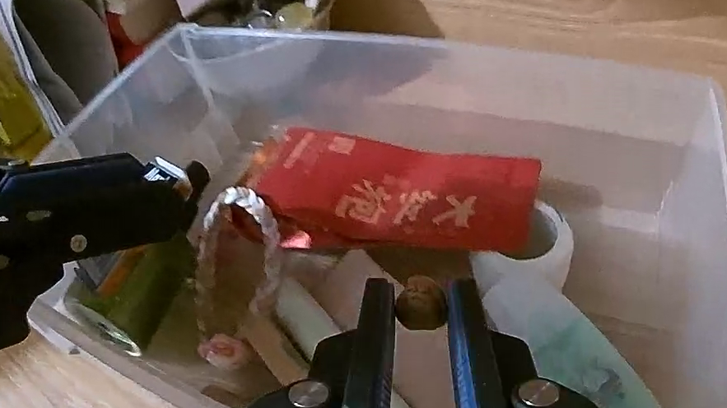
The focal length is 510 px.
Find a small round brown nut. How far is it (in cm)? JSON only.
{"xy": [421, 306], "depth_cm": 11.8}
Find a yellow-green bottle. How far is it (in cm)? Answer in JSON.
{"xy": [4, 102], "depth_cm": 28.0}
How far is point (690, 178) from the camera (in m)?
0.18
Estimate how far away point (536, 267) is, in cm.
16.9
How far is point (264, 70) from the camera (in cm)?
23.8
